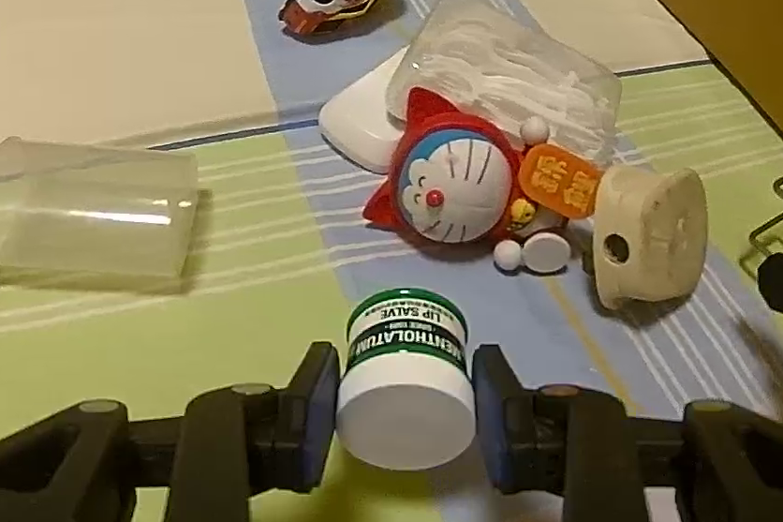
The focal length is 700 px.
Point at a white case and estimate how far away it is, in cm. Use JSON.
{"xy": [357, 126], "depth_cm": 26.9}
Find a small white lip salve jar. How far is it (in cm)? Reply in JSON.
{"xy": [406, 393], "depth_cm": 13.2}
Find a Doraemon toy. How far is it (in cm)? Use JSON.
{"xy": [455, 186], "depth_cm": 22.0}
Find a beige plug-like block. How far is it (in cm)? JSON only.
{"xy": [652, 243], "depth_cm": 21.0}
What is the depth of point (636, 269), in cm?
20.9
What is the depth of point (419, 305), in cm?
15.4
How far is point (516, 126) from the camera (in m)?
0.24
